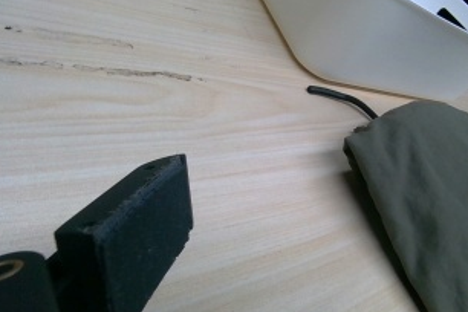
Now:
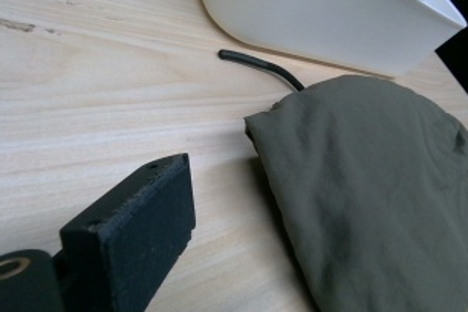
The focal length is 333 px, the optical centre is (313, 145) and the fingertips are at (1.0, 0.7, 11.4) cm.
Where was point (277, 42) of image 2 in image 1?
[351, 76]
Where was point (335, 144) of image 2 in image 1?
[417, 157]
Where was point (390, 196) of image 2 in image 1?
[466, 199]
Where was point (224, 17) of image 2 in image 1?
[308, 59]
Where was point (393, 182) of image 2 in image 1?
[467, 188]
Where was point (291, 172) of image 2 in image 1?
[385, 179]
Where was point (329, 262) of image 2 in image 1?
[422, 252]
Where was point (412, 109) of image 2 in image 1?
out of view
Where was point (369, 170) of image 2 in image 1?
[446, 178]
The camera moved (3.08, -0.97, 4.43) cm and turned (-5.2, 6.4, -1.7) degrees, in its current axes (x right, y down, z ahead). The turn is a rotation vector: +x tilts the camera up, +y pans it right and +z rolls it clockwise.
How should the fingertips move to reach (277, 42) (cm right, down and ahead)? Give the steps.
In image 1: (351, 76)
Lens distortion: small
With the camera's turn undone = (351, 76) rotated by (5.2, -6.4, 1.7) degrees = (317, 45)
Shift in x = 317 − 277 = 40 px
Pixels from centre = 317 − 313 = 4 px
Depth = (focal length × move right − pixels from centre × move ahead) ÷ shift = (333 × 3.08 − 4 × 4.43) ÷ 40 = (1025.64 − 17.72) ÷ 40 = 1007.92 ÷ 40 = 25.2 cm
Right of the camera = (x − centre x) × depth ÷ focal length = (277 − 313) × 25.2 ÷ 333 = -2.7 cm
Down from the camera = (y − centre y) × depth ÷ focal length = (42 − 145) × 25.2 ÷ 333 = -7.8 cm
From the fingertips = (right, down, depth) − fingertips = (-2.7, -7.8, 25.2) − (1.0, 0.7, 11.4) = (-3.7, -8.5, 13.8) cm
Between the fingers? no
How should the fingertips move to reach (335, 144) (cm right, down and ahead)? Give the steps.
In image 1: (417, 157)
Lens distortion: small
With the camera's turn undone = (417, 157) rotated by (5.2, -6.4, 1.7) degrees = (377, 129)
Shift in x = 377 − 335 = 42 px
Pixels from centre = 377 − 313 = 64 px
Depth = (focal length × move right − pixels from centre × move ahead) ÷ shift = (333 × 3.08 − 64 × 4.43) ÷ 42 = (1025.64 − 283.52) ÷ 42 = 742.12 ÷ 42 = 17.7 cm
Right of the camera = (x − centre x) × depth ÷ focal length = (335 − 313) × 17.7 ÷ 333 = 1.2 cm
Down from the camera = (y − centre y) × depth ÷ focal length = (144 − 145) × 17.7 ÷ 333 = -0.1 cm
From the fingertips = (right, down, depth) − fingertips = (1.2, -0.1, 17.7) − (1.0, 0.7, 11.4) = (0.2, -0.8, 6.3) cm
Between the fingers? no
